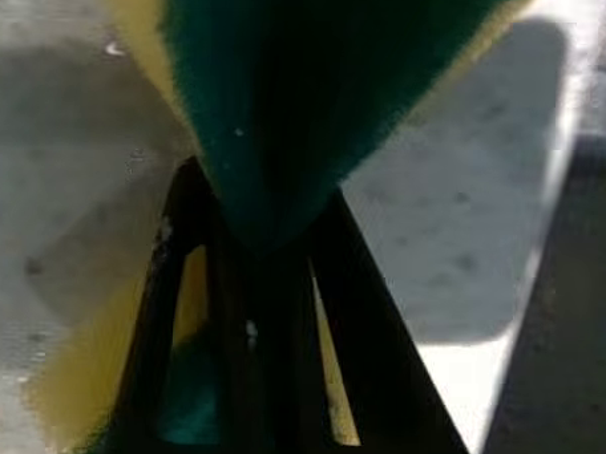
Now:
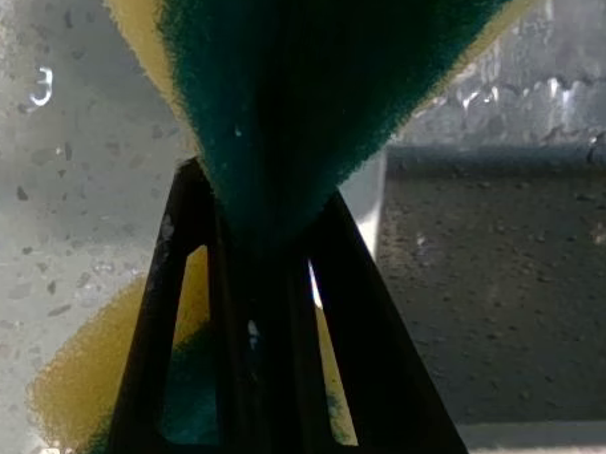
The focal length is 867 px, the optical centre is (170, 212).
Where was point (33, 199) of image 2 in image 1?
[50, 275]
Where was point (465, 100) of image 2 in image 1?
[558, 83]
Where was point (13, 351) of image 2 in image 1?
out of view
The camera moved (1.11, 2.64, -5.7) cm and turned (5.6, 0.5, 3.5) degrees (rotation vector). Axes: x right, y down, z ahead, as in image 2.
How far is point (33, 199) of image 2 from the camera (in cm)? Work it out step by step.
Match in image 1: (50, 275)
Lens distortion: small
Without the rotation = (50, 275) rotated by (-5.6, -0.5, -3.5) degrees = (47, 369)
Parallax in y = 369 − 199 = 170 px
Pixels from centre = 369 − 212 = 157 px
Depth = (focal length × move down − pixels from centre × move ahead) / parallax = (867 × 2.64 − 157 × (-5.7)) / 170 = (2288.88 − (-894.9)) / 170 = 3183.78 / 170 = 18.7 cm
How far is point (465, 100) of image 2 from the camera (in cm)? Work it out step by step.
Match in image 1: (558, 83)
Lens distortion: small
Without the rotation = (558, 83) rotated by (-5.6, -0.5, -3.5) degrees = (539, 146)
Parallax in x = 539 − 465 = 74 px
Pixels from centre = 539 − 170 = 369 px
Depth = (focal length × move right − pixels from centre × move ahead) / parallax = (867 × 1.11 − 369 × (-5.7)) / 74 = (962.37 − (-2103.3)) / 74 = 3065.67 / 74 = 41.4 cm
